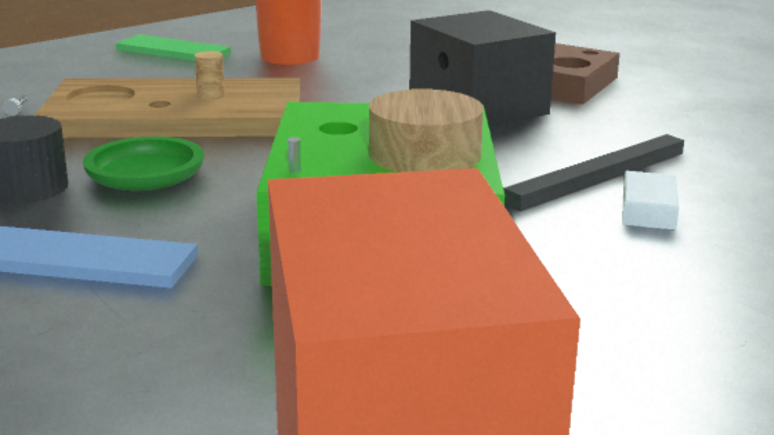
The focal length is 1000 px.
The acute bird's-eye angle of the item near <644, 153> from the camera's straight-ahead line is 51 degrees.
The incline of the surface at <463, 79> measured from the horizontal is 90 degrees.
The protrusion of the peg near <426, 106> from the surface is 2.1 cm.
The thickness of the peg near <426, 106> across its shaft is 4.8 cm.
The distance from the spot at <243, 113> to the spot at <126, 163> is 7.7 cm.
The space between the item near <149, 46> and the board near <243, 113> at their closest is 7.2 cm.
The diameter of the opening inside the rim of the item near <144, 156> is 4.8 cm.
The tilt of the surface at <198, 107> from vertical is 90 degrees.
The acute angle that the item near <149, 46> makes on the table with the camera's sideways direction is 23 degrees.
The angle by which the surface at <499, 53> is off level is 90 degrees.
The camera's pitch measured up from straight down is 65 degrees.
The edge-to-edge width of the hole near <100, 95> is 3.8 cm.
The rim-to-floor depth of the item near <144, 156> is 0.7 cm.
